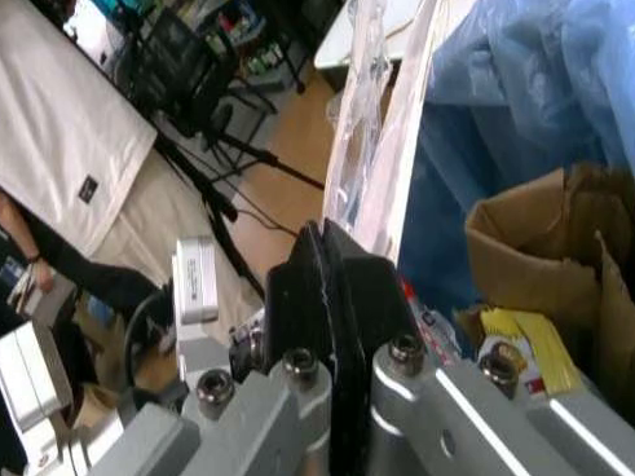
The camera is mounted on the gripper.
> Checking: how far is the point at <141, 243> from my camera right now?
It's roughly 1.05 m from the lens.
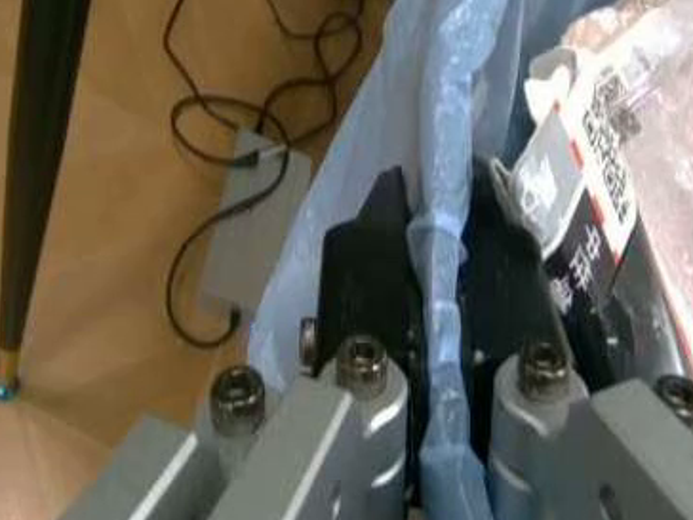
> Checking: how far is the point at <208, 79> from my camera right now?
It's roughly 1.14 m from the lens.
